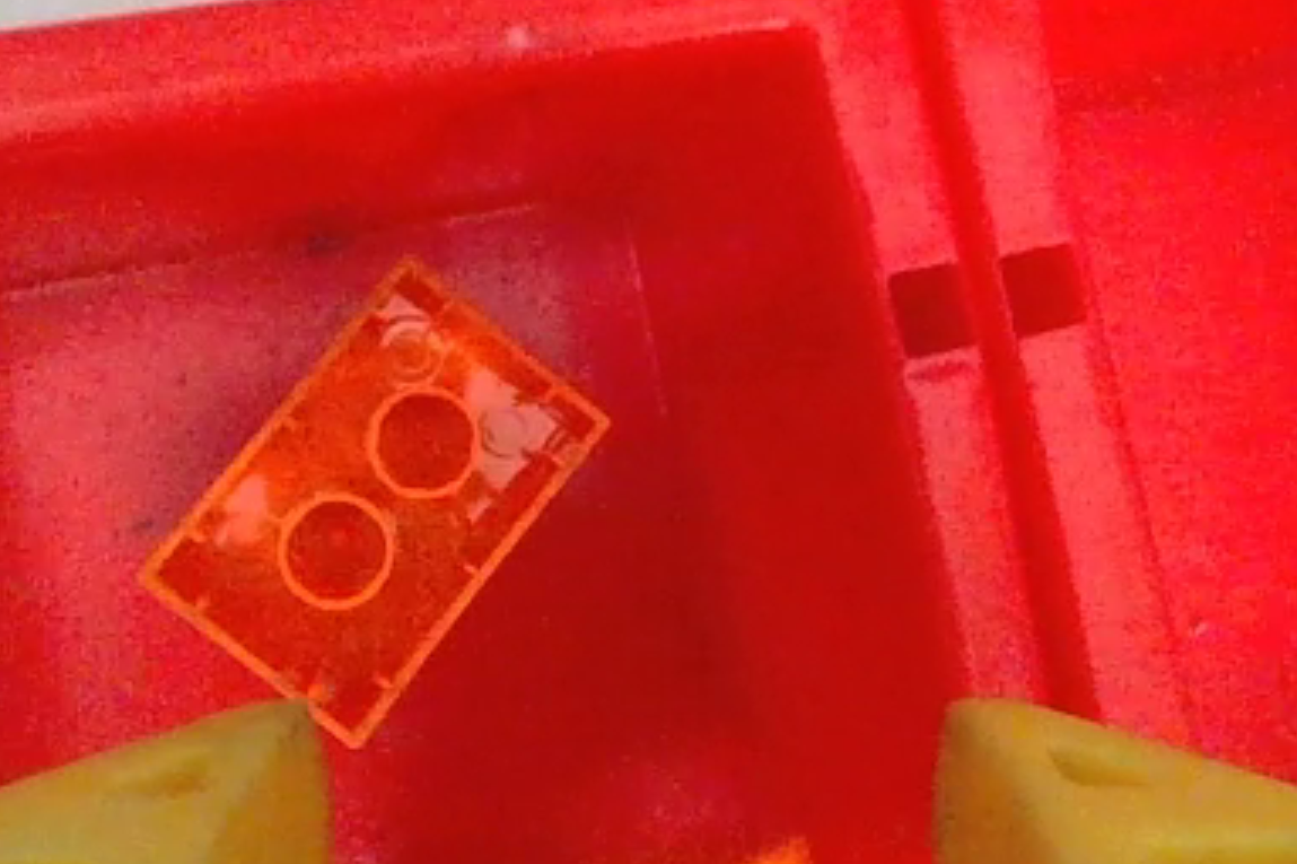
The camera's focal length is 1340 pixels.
Operator: In terms of width, is the small orange block located at (x=377, y=499) smaller than 7 cm? Return a boolean.
Robot: true
Operator: Someone wants to drag the small orange block located at (x=377, y=499) to the red tray located at (x=1068, y=320). Do they drag it right or left in the picture?
Robot: right
Operator: In the image, should the red tray located at (x=1068, y=320) move up or down to reach the small orange block located at (x=377, y=499)?
Robot: down
